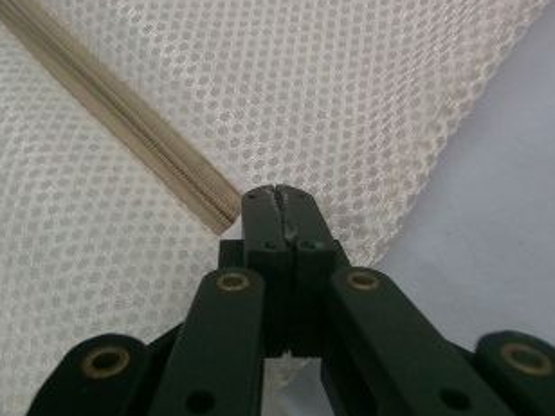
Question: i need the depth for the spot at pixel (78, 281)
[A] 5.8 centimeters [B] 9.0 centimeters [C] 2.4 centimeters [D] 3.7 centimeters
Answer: B

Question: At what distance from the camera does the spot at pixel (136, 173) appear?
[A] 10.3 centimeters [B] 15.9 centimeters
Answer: A

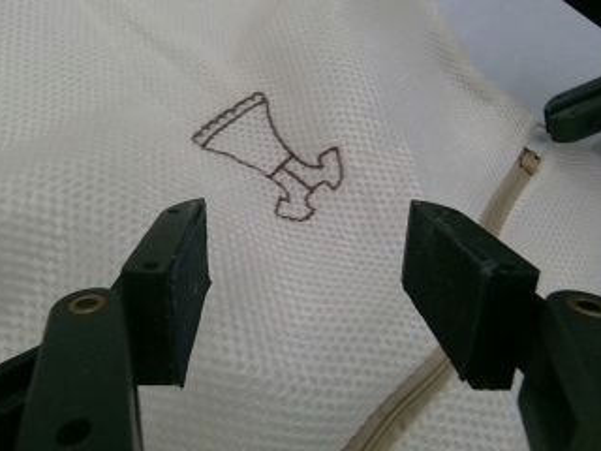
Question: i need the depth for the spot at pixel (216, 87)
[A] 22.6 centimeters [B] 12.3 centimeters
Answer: A

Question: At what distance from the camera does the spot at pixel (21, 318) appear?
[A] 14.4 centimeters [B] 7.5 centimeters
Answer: A

